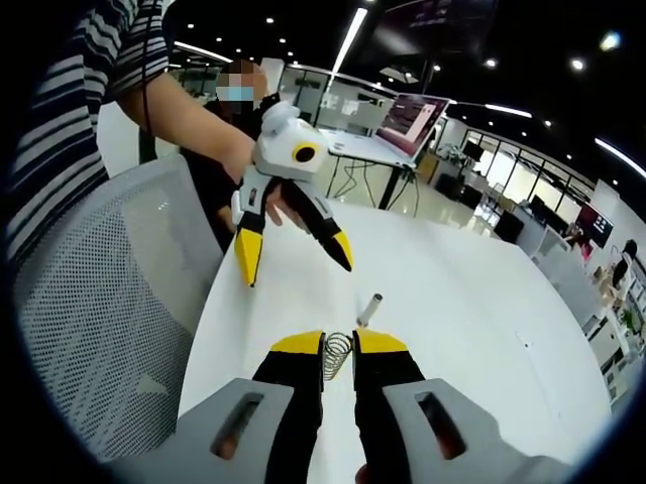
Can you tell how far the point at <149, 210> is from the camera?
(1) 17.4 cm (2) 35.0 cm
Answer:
1
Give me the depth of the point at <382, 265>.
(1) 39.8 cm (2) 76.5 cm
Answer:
1
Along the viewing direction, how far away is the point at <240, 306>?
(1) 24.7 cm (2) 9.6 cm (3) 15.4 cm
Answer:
1
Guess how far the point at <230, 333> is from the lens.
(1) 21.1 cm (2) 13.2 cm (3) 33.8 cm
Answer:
1
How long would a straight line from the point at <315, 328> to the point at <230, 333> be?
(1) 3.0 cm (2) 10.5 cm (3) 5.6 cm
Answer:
2
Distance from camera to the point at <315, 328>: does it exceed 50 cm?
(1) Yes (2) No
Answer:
2
